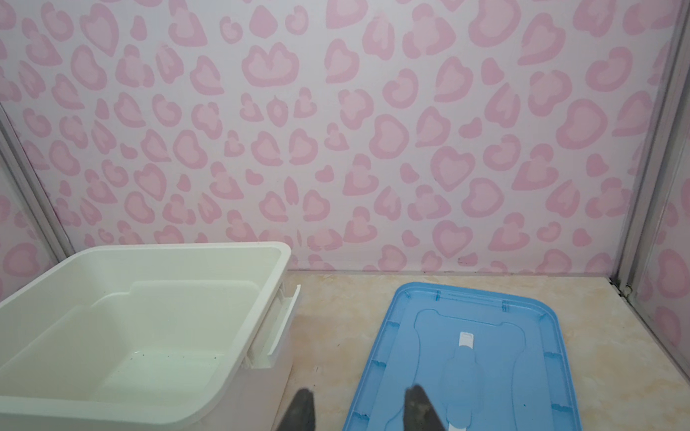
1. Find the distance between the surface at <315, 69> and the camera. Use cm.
55.9cm.
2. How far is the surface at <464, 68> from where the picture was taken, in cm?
51.1cm.
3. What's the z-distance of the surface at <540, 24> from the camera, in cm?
46.7cm.
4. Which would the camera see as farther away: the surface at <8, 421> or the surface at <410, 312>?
The surface at <410, 312>.
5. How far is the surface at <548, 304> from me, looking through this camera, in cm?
52.4cm.
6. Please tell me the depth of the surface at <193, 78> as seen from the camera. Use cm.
60.7cm.
